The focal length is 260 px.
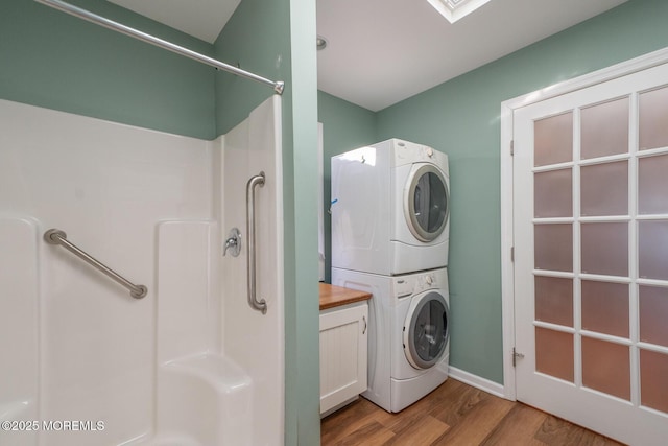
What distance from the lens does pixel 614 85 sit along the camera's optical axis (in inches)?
58.2

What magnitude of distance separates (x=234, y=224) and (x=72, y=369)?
3.23 feet

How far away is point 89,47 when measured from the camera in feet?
4.45

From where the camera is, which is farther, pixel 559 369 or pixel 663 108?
pixel 559 369

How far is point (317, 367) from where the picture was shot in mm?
1097

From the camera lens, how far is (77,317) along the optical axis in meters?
1.26

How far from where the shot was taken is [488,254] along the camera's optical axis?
1.98 metres

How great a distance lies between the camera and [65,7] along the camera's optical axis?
719mm

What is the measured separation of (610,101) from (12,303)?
3.12 m

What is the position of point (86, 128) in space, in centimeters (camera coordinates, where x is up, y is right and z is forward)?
(46, -122, 130)

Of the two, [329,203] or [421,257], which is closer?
[421,257]

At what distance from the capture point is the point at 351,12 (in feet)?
4.97

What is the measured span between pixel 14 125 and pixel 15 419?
1.23 m

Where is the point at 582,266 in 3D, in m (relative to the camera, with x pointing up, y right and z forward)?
(-0.26, 1.50, 1.59)

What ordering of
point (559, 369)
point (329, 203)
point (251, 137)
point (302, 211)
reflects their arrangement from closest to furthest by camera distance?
point (302, 211)
point (251, 137)
point (559, 369)
point (329, 203)

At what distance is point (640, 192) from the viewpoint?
141cm

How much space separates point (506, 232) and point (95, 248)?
2481 millimetres

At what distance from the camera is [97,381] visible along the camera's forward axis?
1.29 m

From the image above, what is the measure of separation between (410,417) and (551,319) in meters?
1.11

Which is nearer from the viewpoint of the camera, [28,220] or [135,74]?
[28,220]

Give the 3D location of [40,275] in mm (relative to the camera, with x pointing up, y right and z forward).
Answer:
(-232, -1304, 1173)

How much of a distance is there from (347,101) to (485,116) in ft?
4.03

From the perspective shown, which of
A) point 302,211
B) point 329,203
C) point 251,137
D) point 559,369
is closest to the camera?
point 302,211
